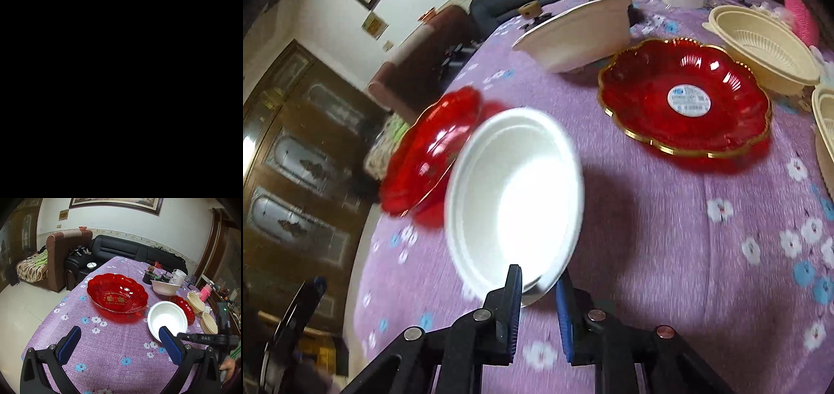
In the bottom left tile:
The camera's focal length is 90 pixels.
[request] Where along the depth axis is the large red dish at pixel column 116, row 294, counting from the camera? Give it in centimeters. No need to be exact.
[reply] 34 centimeters, roughly.
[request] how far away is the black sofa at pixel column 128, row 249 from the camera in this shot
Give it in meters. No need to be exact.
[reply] The depth is 1.37 meters.
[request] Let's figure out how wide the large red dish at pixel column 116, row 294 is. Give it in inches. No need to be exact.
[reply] I'd put it at 8 inches.
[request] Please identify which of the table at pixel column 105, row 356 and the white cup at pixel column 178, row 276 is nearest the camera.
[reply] It looks like the table is nearer.
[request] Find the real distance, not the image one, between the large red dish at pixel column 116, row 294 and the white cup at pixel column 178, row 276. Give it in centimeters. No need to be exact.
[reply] They're about 47 centimeters apart.
